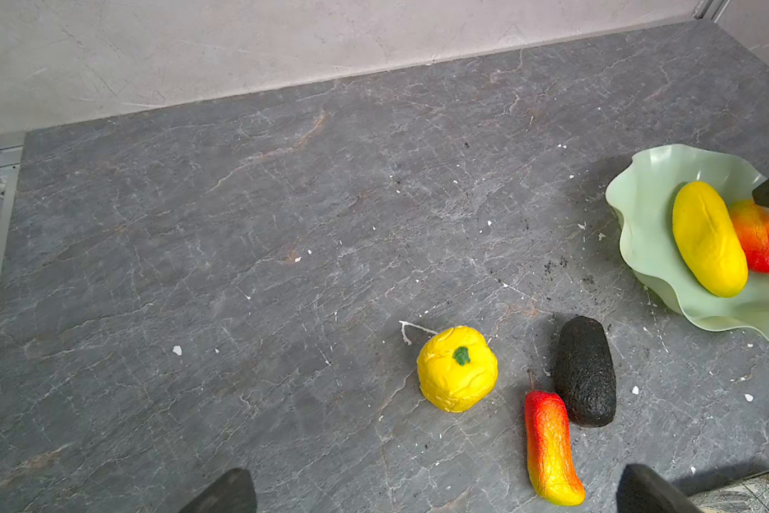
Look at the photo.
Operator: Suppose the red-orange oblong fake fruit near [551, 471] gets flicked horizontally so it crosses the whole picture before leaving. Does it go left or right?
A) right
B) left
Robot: B
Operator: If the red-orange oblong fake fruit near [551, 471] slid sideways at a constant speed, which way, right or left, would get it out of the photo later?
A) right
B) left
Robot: B
